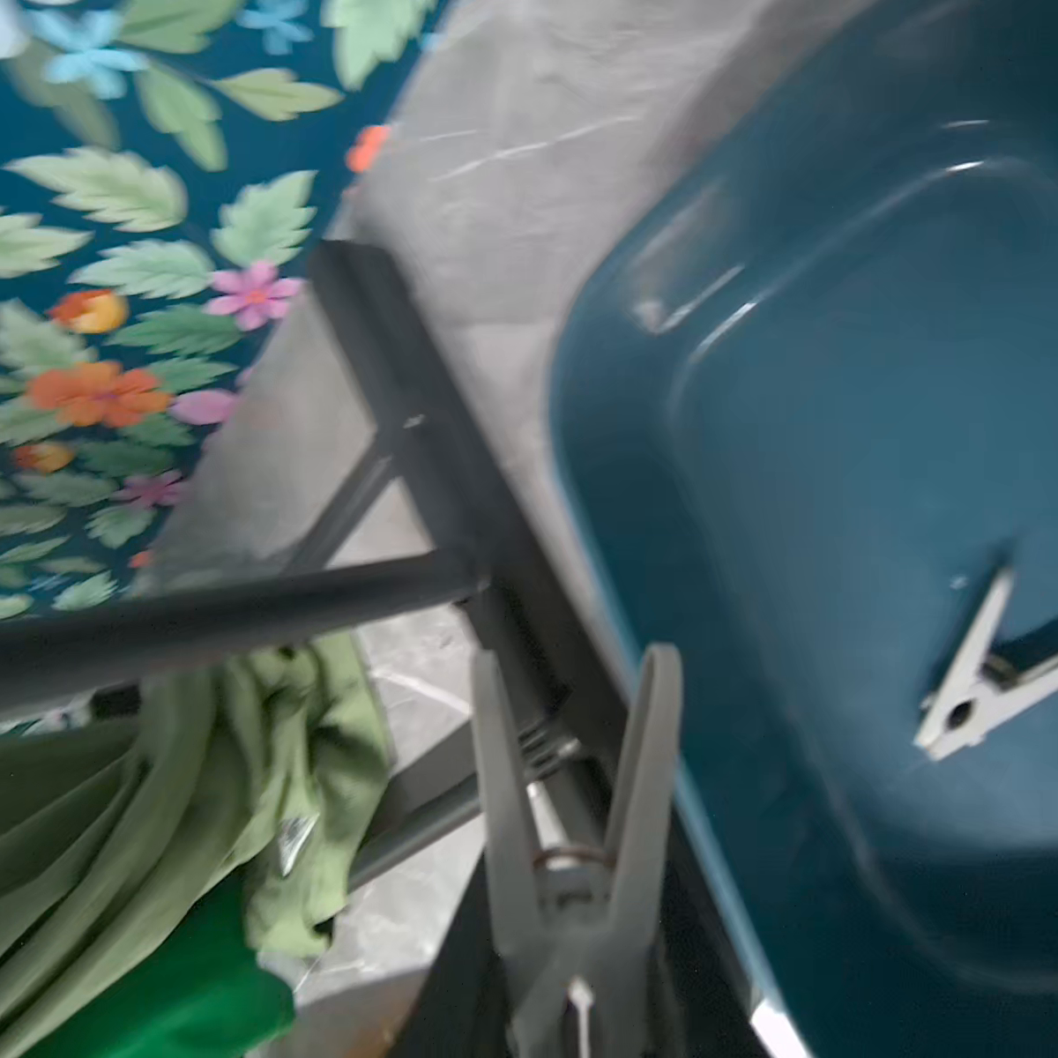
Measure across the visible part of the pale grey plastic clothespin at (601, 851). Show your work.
Physical size ≈ 2.2 cm
Edge pixels: (486, 851), (665, 851)
Size in the image = 665 - 486 = 179 px
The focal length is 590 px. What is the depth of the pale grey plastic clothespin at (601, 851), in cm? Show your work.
Depth = focal length · physical size / size in the image = 590 · 2.2 / 179 = 7.3 cm
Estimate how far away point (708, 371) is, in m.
0.22
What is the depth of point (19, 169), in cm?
29.9
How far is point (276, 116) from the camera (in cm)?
32.8
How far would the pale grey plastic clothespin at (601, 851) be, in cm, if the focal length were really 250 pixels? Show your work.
Depth = focal length · physical size / size in the image = 250 · 2.2 / 179 = 3.1 cm
